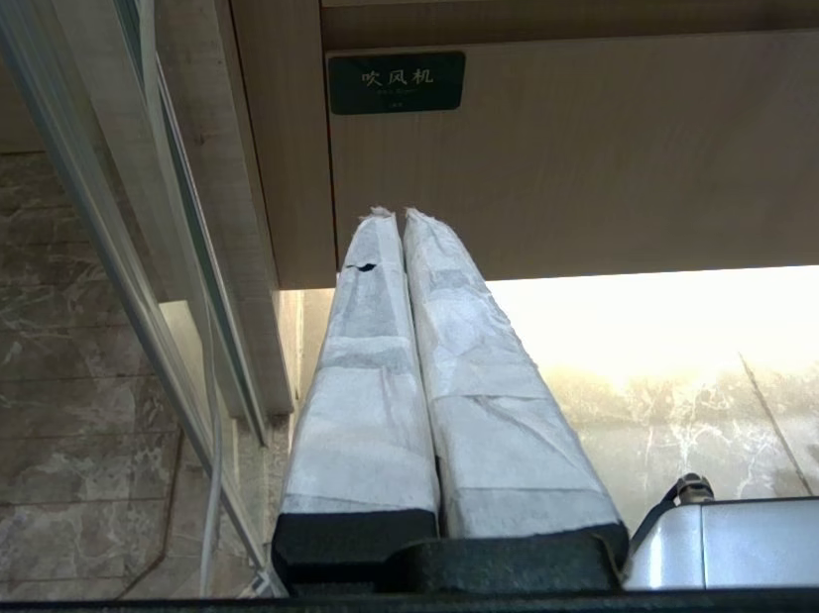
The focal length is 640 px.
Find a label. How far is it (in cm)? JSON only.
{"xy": [395, 83], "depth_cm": 47.5}
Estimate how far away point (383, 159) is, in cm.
53.5
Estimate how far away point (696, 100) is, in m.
0.50
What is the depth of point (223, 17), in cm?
38.9
